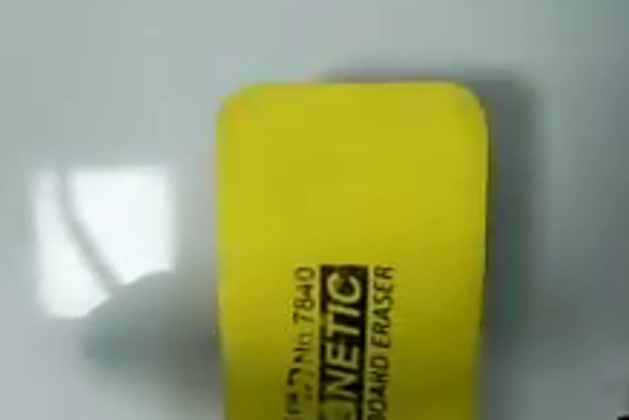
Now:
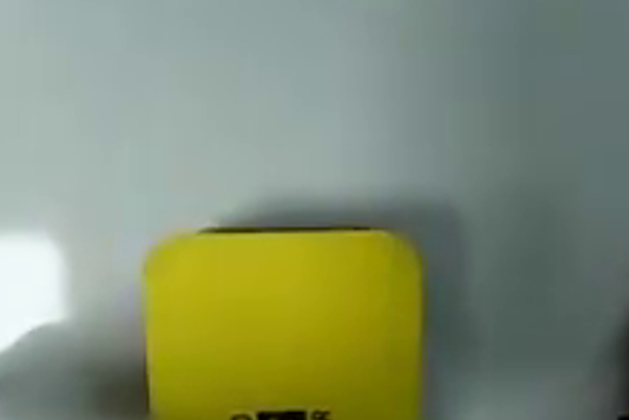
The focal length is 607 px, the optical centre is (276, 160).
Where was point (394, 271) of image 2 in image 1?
[461, 122]
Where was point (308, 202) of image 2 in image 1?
[385, 73]
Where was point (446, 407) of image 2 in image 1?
[519, 291]
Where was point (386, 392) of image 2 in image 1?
[450, 252]
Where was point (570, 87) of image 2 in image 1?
out of view
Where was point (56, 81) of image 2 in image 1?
out of view
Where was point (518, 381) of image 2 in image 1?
[593, 270]
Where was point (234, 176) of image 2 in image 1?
[312, 47]
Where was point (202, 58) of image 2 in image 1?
out of view
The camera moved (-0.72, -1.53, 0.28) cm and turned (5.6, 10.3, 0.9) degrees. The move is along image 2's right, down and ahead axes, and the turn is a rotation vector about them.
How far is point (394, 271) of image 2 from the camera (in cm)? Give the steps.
Match in image 1: (461, 122)
Lens distortion: too large to triangulate
Estimated depth ≈ 10.2 cm
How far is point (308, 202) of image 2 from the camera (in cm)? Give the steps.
Match in image 1: (385, 73)
Lens distortion: small
With the camera's turn undone = (385, 73) rotated by (-5.6, -10.3, -0.9) degrees = (273, 133)
Parallax in y = 133 − 202 = -69 px
Pixels from centre = 133 − 160 = -27 px
Depth = (focal length × move down − pixels from centre × move ahead) ÷ parallax = (607 × (-1.53) − (-27) × 0.28) ÷ (-69) = (-928.71 − (-7.56)) ÷ (-69) = -921.15 ÷ (-69) = 13.3 cm
